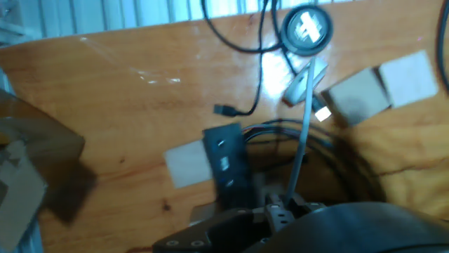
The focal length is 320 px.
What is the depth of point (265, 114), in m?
0.410
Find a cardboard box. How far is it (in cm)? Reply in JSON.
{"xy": [41, 146], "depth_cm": 35.0}
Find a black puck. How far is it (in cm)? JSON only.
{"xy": [307, 28], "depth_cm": 37.5}
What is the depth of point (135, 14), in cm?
42.0
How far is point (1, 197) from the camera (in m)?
0.394
